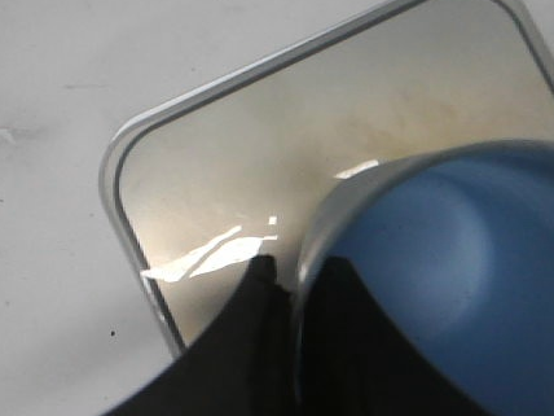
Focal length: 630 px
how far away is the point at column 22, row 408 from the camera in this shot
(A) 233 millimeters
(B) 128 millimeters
(A) 233 millimeters
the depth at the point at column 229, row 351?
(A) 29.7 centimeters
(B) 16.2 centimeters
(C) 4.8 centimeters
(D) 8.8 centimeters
(D) 8.8 centimeters
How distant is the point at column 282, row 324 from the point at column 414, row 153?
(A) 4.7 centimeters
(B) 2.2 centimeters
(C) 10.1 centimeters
(C) 10.1 centimeters
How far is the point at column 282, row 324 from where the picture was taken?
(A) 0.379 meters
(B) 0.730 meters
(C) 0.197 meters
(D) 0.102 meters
(D) 0.102 meters
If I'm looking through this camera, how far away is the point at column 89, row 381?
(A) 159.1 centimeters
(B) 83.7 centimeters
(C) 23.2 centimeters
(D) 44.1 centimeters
(C) 23.2 centimeters
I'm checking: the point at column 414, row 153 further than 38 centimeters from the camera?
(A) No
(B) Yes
(A) No
